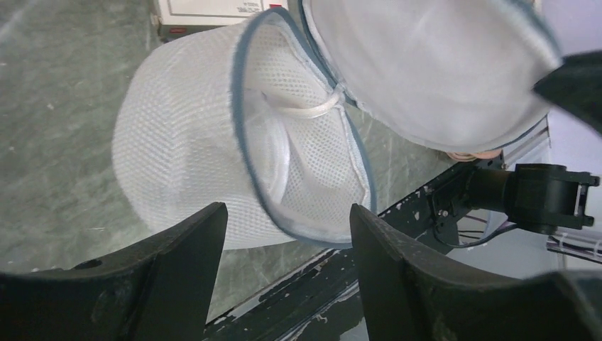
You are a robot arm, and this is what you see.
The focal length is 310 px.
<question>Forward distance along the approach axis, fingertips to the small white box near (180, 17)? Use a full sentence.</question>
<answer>Only counting the approach direction, the small white box near (180, 17) is forward of the fingertip plane by 6.1 in.</answer>
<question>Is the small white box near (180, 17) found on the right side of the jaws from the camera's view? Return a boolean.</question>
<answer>False</answer>
